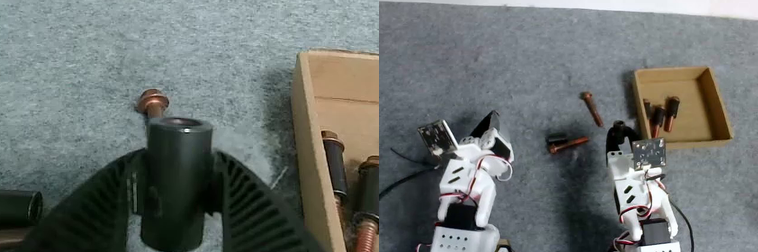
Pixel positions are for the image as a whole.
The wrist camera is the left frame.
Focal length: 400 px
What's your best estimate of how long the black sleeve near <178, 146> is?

about 40 millimeters

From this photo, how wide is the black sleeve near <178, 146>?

about 24 millimeters

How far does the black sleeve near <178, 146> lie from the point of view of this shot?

about 116 millimeters

